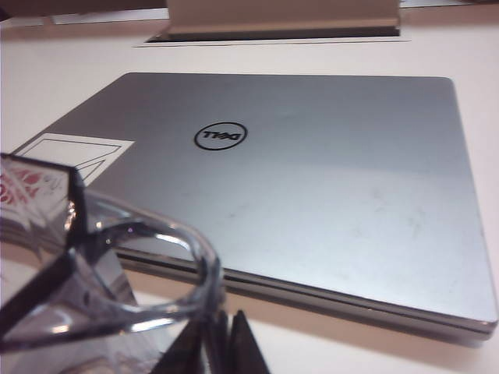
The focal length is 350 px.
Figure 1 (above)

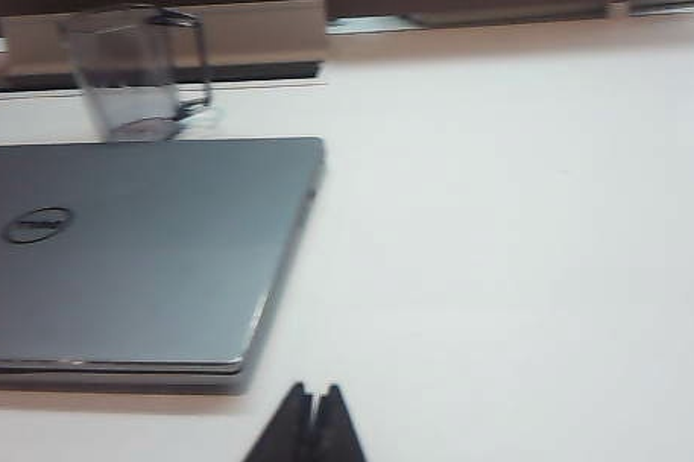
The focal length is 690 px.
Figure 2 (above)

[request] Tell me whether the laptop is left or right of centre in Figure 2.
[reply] left
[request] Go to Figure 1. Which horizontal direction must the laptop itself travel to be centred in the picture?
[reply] left
